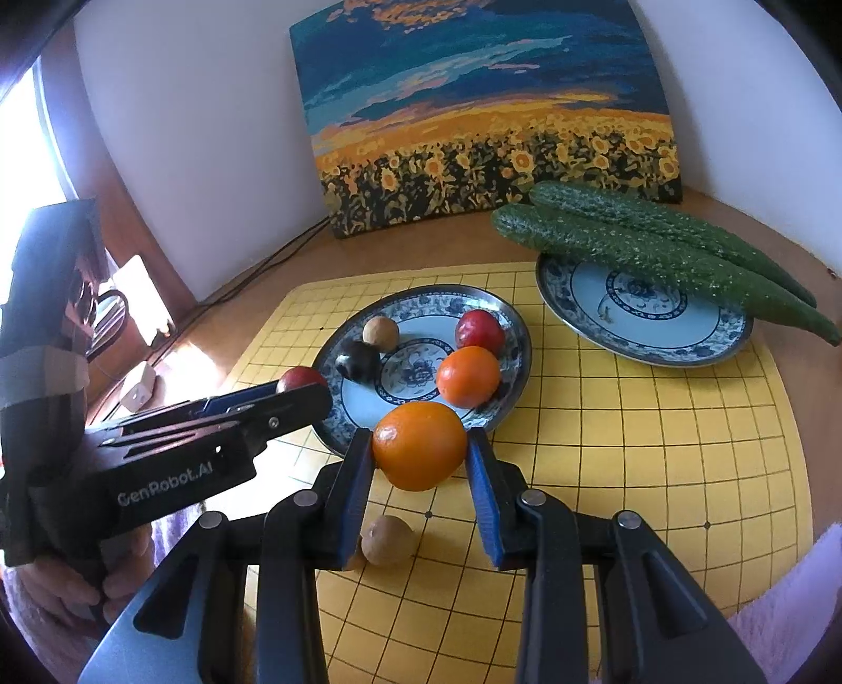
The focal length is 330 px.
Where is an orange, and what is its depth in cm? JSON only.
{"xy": [419, 442], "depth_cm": 10.3}
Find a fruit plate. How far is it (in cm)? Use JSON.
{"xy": [428, 312], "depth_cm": 24.5}
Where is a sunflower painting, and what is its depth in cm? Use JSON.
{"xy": [437, 108], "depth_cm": 31.6}
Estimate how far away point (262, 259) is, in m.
0.50
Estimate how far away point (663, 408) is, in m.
0.14
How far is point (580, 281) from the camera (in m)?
0.22
